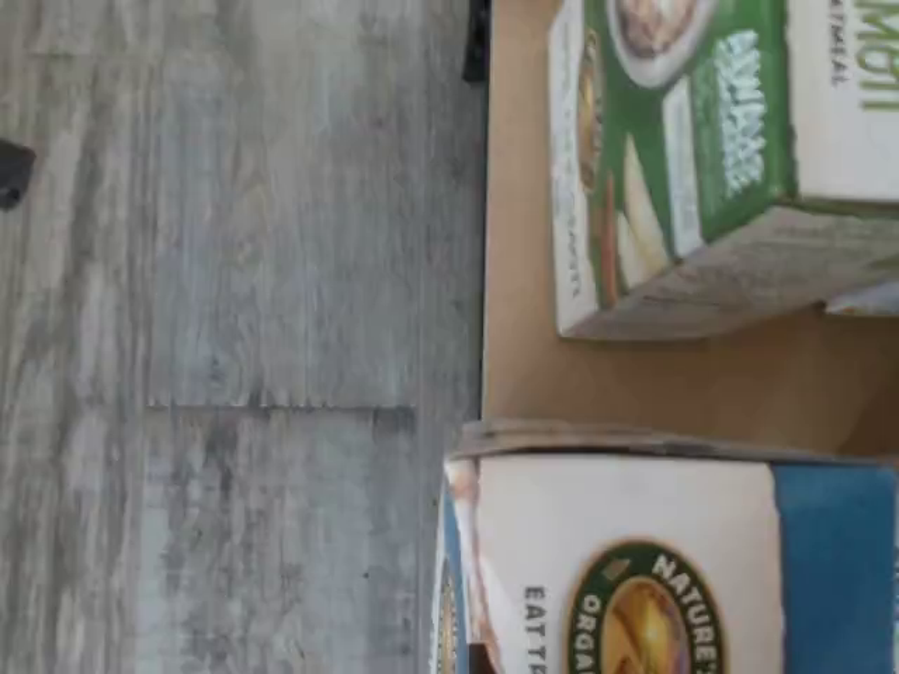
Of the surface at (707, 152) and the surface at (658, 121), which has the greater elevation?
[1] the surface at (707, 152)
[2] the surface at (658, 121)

[1] the surface at (707, 152)

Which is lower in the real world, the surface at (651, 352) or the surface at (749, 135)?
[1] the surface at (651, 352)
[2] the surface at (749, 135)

[1] the surface at (651, 352)

